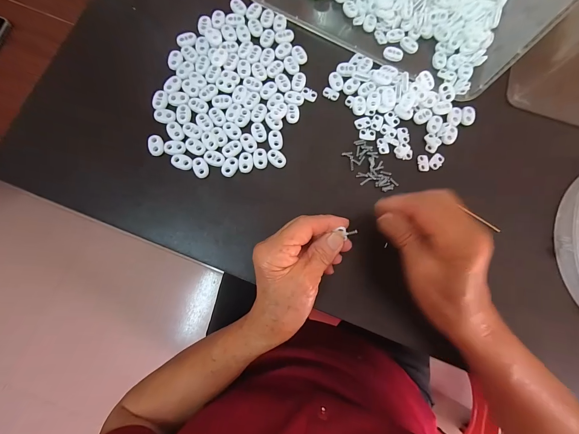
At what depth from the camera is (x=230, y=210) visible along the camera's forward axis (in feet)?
0.955

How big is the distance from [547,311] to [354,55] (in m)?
0.364

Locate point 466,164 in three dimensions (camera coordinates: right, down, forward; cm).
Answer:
(20.3, -6.0, 31.3)

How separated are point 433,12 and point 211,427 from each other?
486 millimetres

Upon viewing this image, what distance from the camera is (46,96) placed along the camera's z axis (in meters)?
0.302

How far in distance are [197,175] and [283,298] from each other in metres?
0.160

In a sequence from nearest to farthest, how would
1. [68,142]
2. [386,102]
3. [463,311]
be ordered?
[463,311], [386,102], [68,142]

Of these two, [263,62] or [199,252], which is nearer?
[199,252]

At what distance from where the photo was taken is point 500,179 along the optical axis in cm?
31.3

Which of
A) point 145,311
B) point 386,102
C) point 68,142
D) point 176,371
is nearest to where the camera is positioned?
point 176,371

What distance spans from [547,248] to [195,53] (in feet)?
1.481

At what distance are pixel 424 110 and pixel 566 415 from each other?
302mm

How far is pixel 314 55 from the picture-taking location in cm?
32.1

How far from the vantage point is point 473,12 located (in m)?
0.310

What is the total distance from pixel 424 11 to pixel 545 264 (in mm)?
319

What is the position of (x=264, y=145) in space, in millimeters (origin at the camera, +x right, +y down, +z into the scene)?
(-28, -79, 300)

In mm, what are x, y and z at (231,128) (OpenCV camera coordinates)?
(-64, -98, 300)

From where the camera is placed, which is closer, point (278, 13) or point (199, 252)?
point (199, 252)

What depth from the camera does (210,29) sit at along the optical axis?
311 mm

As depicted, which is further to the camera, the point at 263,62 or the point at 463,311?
the point at 263,62

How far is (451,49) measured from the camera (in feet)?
1.049

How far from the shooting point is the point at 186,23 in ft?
1.116

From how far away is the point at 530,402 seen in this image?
0.692 ft
